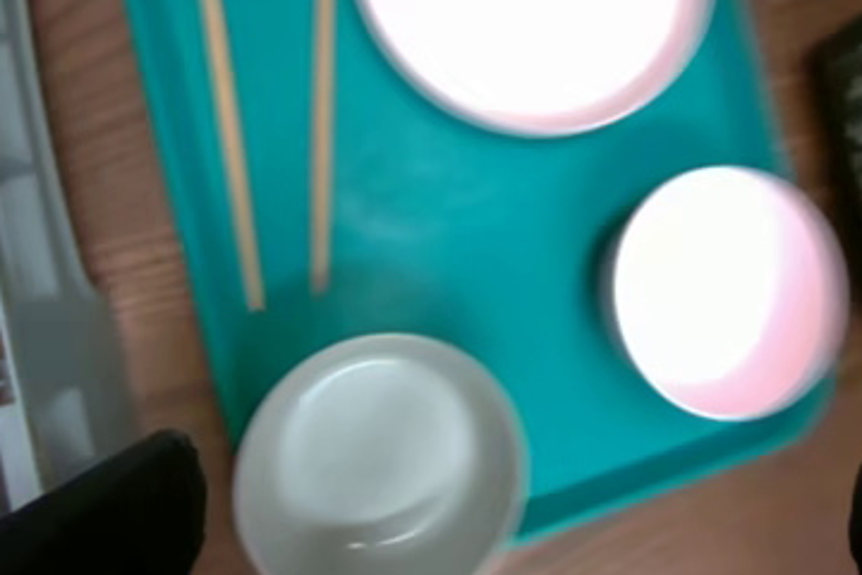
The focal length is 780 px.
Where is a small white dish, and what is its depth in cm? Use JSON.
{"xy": [381, 468], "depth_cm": 36.6}
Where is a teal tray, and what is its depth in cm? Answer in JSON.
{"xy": [477, 212], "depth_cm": 39.3}
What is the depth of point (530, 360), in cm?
39.3
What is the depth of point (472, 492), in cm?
36.5
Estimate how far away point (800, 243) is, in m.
0.395
